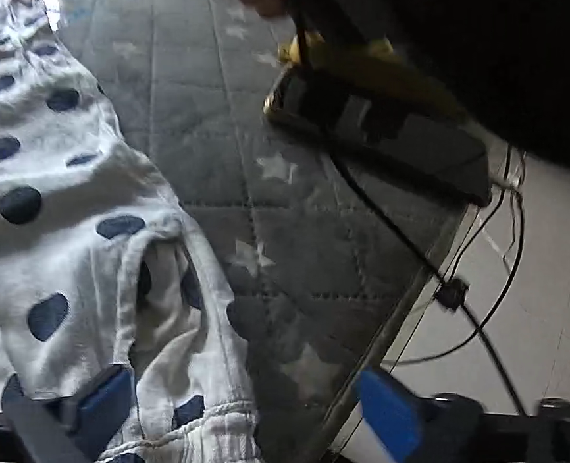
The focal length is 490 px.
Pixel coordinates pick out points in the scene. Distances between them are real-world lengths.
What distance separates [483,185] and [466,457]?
0.287m

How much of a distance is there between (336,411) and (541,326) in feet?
3.937

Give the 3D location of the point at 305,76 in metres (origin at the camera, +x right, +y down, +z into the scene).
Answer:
(0.016, -0.119, 0.364)

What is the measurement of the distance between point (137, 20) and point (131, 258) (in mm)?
266

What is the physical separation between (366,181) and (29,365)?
0.728 ft

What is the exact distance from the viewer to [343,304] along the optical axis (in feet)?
0.789

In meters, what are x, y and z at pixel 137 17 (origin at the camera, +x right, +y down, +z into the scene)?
(-0.123, -0.185, 0.381)

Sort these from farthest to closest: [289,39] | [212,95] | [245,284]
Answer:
[289,39]
[212,95]
[245,284]

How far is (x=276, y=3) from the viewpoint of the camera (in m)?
0.240

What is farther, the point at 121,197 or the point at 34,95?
the point at 34,95

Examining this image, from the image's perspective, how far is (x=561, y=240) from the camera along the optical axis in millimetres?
1442

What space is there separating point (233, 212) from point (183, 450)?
5.27 inches

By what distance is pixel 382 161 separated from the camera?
322 millimetres

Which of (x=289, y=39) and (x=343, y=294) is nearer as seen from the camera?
(x=343, y=294)

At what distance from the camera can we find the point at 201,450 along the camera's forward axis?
159 millimetres

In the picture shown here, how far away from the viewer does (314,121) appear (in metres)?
0.323

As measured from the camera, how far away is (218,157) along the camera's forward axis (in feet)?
0.937

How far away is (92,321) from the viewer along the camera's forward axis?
188 mm

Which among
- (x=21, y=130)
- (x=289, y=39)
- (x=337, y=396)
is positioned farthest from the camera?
(x=289, y=39)

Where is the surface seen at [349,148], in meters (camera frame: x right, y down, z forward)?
(0.043, -0.055, 0.321)

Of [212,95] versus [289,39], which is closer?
[212,95]

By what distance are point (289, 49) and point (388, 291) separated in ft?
0.751

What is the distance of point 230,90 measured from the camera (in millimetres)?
335
